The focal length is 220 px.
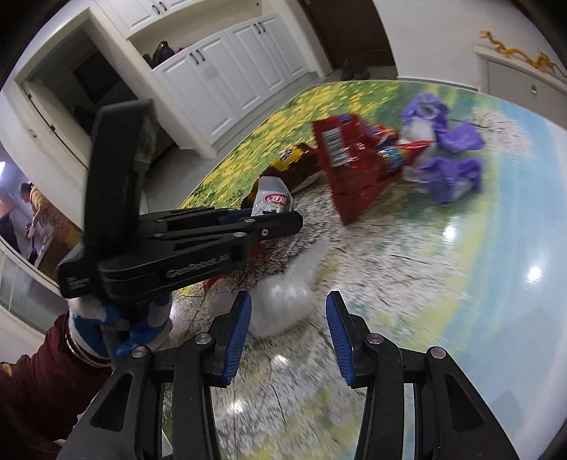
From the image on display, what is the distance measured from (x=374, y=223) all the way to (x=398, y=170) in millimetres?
46

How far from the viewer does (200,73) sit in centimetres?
121.1

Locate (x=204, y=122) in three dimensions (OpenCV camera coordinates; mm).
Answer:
(-658, -930, 1445)

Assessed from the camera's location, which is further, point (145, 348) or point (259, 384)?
point (259, 384)

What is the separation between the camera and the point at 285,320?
136 millimetres

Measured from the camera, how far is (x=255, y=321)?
5.58 inches

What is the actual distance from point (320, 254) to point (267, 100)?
2.055 metres

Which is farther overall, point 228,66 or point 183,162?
point 183,162

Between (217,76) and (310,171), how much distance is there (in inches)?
70.28

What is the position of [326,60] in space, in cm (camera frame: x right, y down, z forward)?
(42.0, -197.8, 176.2)

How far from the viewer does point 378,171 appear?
0.135 meters

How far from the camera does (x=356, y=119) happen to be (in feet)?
0.398

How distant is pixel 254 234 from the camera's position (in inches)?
5.54

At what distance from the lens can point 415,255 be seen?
5.16 inches

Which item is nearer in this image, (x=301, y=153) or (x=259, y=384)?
(x=259, y=384)

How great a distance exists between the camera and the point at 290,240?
0.615 ft

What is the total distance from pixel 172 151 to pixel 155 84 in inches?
67.38
